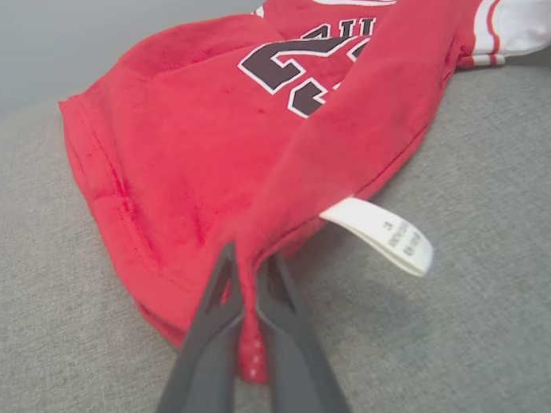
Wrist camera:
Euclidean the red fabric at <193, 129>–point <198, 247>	9.3cm.
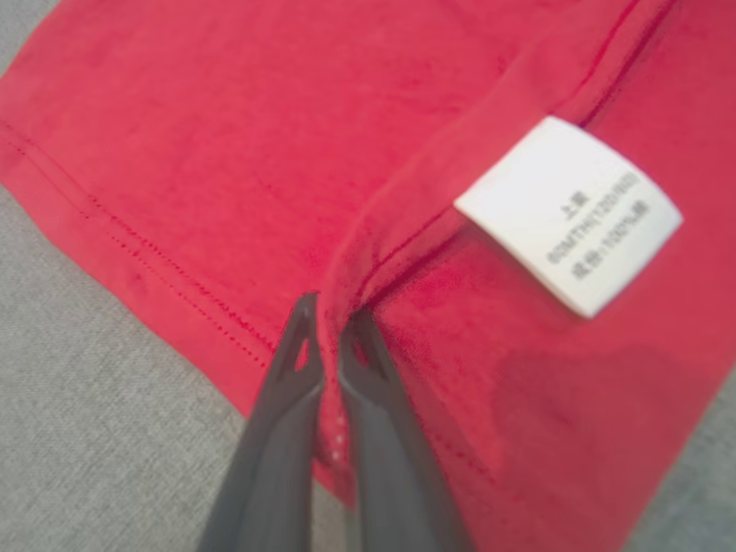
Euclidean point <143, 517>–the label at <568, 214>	11.7cm.
